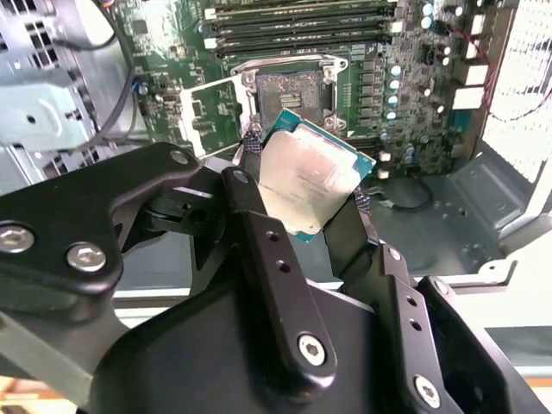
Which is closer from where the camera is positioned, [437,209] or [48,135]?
[48,135]

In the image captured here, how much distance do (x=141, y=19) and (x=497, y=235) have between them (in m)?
0.320

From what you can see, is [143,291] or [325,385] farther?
[143,291]

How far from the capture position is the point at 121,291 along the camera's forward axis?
25.0cm

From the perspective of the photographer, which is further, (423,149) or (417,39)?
(423,149)

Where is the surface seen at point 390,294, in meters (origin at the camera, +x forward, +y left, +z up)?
(0.092, -0.031, -0.024)

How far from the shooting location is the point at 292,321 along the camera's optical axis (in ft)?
0.213

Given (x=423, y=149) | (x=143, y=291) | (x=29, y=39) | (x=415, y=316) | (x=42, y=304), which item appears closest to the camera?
(x=42, y=304)

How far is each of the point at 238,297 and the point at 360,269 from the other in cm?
6.2

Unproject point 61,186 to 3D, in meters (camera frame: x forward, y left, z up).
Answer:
(0.071, 0.045, 0.004)

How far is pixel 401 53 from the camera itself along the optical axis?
0.289m

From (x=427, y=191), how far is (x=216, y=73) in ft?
0.748

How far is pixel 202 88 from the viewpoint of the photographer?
0.312m

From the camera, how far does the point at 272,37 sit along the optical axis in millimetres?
282

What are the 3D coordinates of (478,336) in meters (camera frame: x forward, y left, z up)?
(0.093, -0.056, -0.036)

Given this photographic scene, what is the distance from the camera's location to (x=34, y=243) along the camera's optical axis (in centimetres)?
5.8

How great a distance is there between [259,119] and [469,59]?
184 mm

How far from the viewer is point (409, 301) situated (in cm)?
9.3

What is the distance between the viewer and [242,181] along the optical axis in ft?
0.354

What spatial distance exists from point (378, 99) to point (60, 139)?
0.266m

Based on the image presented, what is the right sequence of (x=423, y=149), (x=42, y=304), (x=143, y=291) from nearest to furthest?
(x=42, y=304), (x=143, y=291), (x=423, y=149)

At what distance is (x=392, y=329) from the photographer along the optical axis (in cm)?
8.0

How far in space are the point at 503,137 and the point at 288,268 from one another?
0.263m
